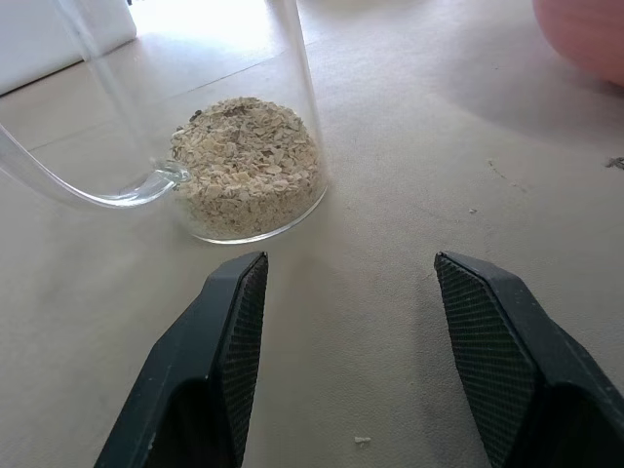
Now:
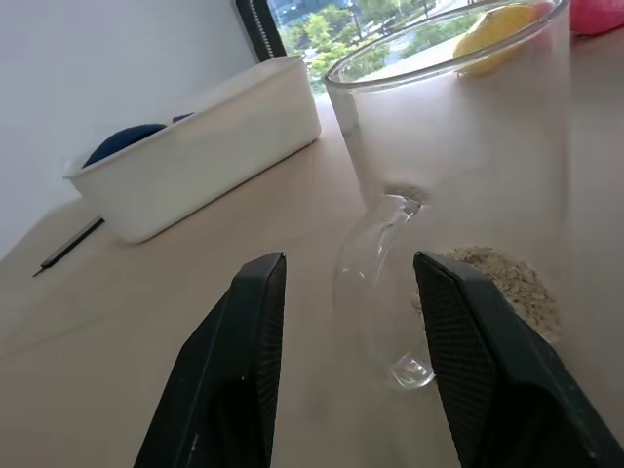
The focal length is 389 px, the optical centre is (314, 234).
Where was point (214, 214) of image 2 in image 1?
out of view
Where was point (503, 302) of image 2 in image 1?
on the gripper
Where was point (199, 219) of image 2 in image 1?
out of view
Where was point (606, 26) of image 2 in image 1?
out of view
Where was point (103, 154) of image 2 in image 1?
out of view
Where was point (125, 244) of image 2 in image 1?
out of view
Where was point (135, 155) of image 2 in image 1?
out of view
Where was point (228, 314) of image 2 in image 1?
on the gripper
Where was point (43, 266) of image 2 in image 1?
out of view
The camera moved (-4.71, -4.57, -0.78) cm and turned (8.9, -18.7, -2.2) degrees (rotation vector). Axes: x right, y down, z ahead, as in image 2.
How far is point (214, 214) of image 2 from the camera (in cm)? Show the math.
Match in image 1: out of view, so can't triangulate
Depth by eye ≈ 36.6 cm
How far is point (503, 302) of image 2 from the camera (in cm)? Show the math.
Match in image 1: it moves with the camera, so can't triangulate
Depth by eye ≈ 6.9 cm
